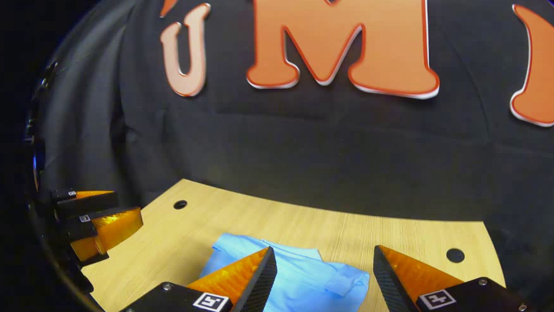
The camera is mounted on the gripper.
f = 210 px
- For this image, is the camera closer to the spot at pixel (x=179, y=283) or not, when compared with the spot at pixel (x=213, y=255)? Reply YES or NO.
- YES
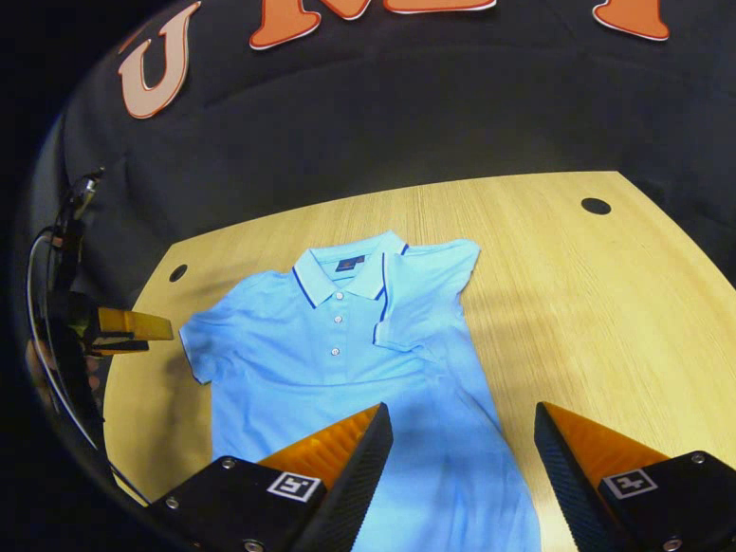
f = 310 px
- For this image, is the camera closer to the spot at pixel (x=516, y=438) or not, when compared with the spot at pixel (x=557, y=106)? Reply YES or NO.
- YES
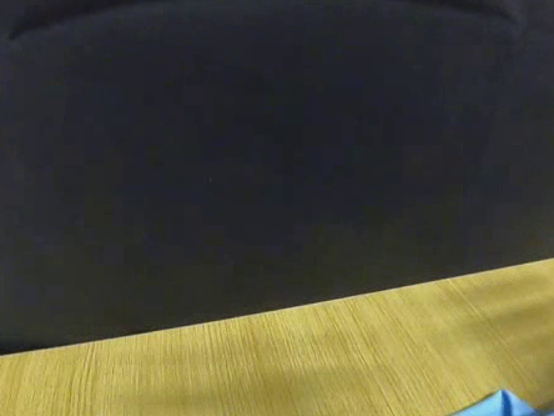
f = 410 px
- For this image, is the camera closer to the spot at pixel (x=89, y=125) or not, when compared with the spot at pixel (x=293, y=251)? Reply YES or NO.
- YES
